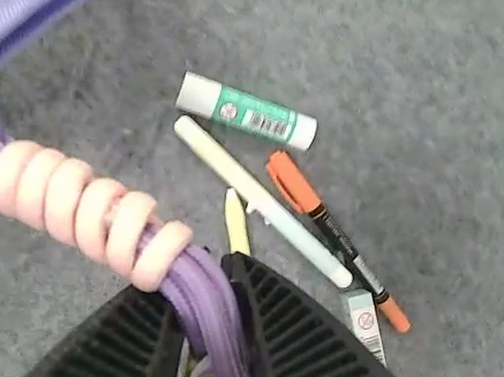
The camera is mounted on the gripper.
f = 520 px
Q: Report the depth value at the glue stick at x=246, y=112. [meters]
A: Roughly 0.297 m
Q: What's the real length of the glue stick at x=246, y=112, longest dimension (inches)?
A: Roughly 3.3 in
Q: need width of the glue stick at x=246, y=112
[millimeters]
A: Roughly 20 mm
